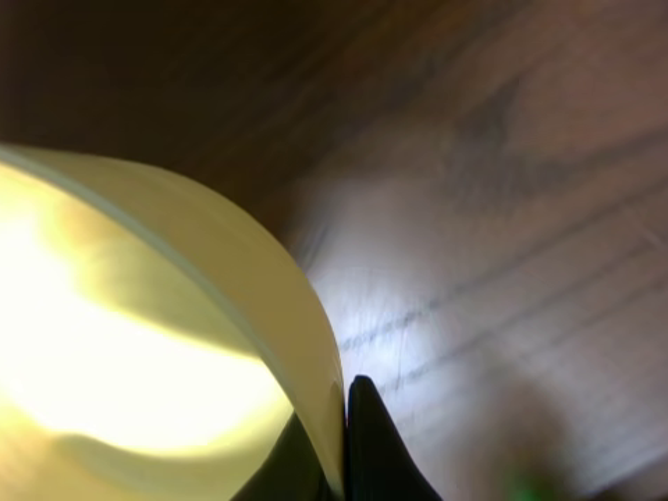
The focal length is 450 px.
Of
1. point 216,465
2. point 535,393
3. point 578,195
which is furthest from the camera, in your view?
point 535,393

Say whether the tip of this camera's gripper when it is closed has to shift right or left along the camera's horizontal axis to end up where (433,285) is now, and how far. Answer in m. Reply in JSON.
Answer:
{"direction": "right", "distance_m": 0.036}

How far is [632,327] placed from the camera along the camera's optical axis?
6.54 inches

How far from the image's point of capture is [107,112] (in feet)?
0.48

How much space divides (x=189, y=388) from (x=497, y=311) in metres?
0.11

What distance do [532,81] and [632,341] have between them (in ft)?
0.34

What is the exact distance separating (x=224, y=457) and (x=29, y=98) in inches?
5.11

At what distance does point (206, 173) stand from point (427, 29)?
84mm

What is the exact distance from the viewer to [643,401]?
0.18 metres

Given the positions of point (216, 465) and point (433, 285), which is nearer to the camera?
point (216, 465)

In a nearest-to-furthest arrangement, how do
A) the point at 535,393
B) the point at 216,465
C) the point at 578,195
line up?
1. the point at 216,465
2. the point at 578,195
3. the point at 535,393

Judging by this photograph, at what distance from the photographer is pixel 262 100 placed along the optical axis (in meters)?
0.14

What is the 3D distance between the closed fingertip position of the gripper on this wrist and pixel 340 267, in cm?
7.2

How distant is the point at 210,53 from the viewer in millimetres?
141

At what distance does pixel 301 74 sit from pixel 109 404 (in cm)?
11.5

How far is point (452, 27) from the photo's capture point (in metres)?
0.14

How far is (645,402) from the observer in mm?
176

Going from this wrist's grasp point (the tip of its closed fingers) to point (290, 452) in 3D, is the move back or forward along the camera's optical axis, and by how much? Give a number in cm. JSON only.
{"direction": "back", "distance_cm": 2.9}

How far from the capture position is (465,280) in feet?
0.53

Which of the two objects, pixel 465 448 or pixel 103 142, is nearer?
pixel 103 142

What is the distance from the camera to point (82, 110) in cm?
14.7

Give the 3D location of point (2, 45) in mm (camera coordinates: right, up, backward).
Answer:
(-105, 65, -142)

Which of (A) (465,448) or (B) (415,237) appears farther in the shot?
(A) (465,448)

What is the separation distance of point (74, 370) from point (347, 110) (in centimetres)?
11.3

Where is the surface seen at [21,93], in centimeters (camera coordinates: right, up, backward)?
(-10.2, 5.1, -14.6)

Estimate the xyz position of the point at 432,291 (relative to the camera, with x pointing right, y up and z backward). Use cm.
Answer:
(3.6, -1.5, -16.4)

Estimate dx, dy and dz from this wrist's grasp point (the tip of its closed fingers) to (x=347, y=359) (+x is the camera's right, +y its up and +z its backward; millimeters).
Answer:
(5, -7, -78)
